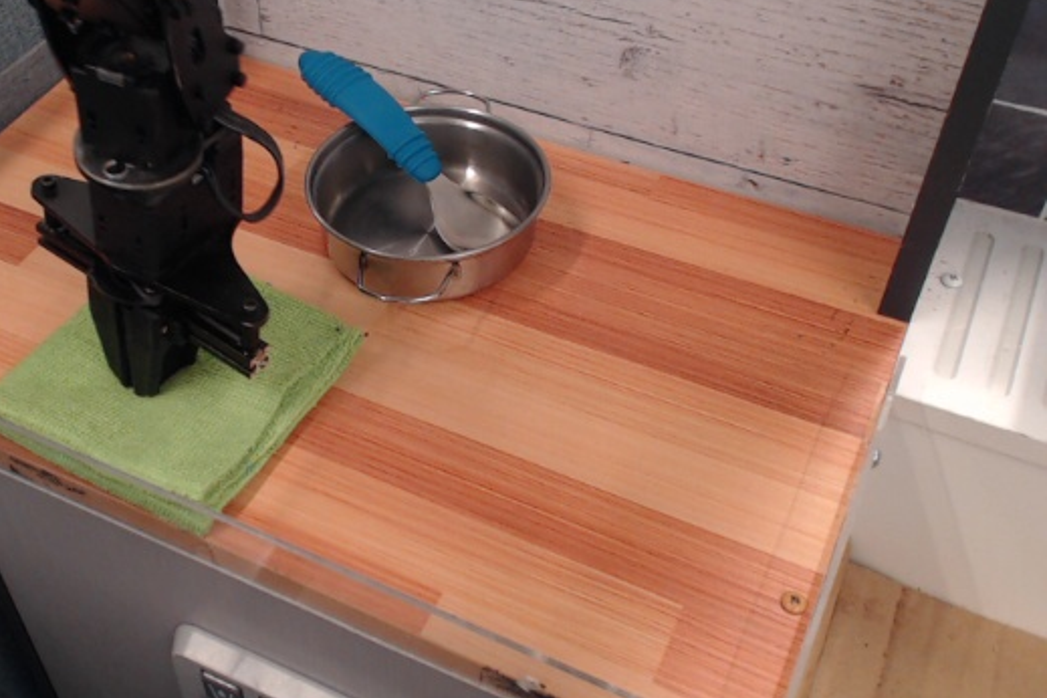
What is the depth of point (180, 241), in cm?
40.7
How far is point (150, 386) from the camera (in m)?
0.450
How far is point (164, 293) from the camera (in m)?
0.420
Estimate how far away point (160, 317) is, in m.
0.416
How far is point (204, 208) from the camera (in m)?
0.410
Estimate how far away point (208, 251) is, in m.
0.419
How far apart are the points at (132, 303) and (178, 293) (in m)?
0.040
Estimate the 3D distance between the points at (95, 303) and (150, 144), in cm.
8.8
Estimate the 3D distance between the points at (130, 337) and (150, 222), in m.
0.074
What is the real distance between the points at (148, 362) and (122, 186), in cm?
8.6
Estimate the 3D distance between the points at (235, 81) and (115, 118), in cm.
4.2
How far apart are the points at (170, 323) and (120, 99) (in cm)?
8.7
